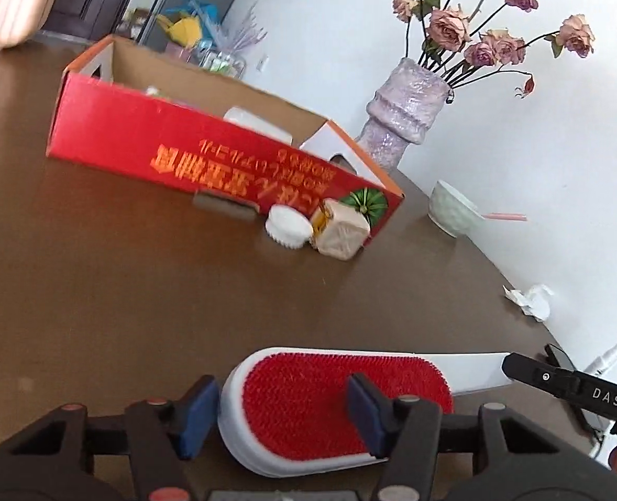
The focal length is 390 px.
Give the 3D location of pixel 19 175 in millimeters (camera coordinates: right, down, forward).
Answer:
(-200, -58, 216)

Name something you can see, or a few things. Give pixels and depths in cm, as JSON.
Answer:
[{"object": "red cardboard box", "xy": [205, 158], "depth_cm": 29.8}]

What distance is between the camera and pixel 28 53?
41.5 centimetres

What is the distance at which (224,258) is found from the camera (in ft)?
0.884

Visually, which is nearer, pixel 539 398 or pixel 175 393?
pixel 175 393

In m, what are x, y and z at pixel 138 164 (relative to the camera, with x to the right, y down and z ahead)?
(-0.132, -0.070, 0.282)

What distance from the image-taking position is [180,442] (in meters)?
0.088

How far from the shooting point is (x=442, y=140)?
92.0 centimetres

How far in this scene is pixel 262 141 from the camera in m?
0.304

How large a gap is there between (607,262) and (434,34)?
494 mm

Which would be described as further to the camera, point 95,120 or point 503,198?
point 503,198

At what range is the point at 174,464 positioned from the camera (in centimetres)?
6.5

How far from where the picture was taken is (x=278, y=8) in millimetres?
1927

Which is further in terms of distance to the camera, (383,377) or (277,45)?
(277,45)

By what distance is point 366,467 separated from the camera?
18.0 centimetres

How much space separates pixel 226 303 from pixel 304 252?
120 millimetres

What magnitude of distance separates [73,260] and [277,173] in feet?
0.609

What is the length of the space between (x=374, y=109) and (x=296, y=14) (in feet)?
4.445
